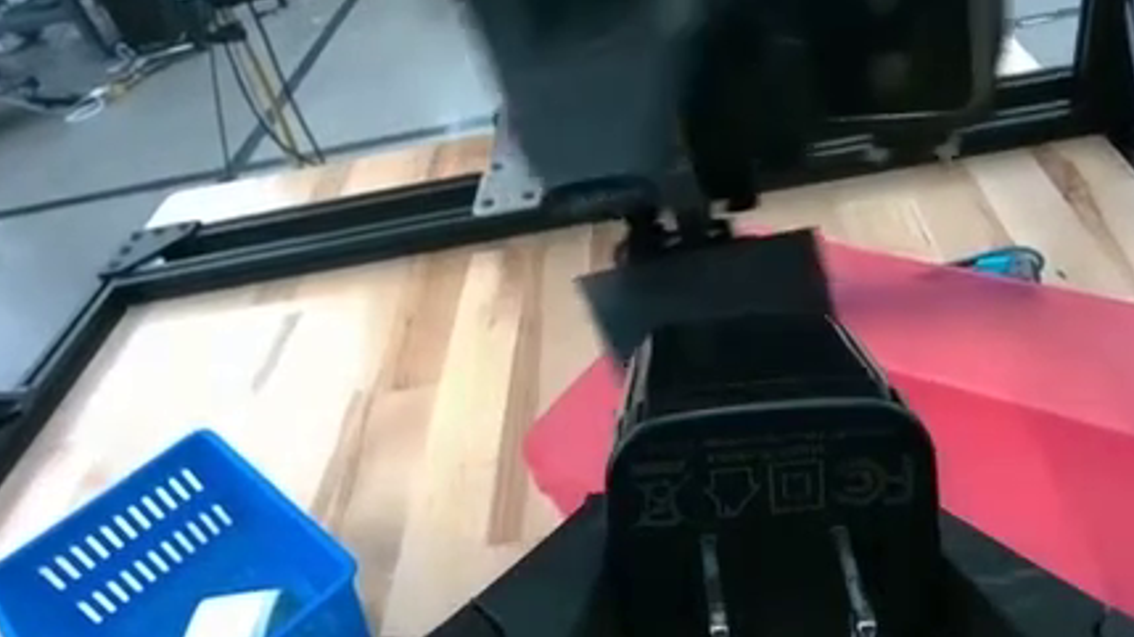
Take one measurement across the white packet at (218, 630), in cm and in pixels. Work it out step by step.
Actual size ≈ 3.7 cm
Endpoints: (185, 635), (269, 623)
Apparent size = √((269 − 185)² + (635 − 623)²) = 85 px
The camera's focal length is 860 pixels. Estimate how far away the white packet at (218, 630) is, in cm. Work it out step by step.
Depth = focal length × actual size / apparent size = 860 × 3.7 / 85 = 37.4 cm
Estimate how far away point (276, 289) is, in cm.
62.2
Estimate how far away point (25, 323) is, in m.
2.342
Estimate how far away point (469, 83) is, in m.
2.919
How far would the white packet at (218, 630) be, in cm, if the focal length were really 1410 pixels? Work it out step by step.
Depth = focal length × actual size / apparent size = 1410 × 3.7 / 85 = 61.4 cm
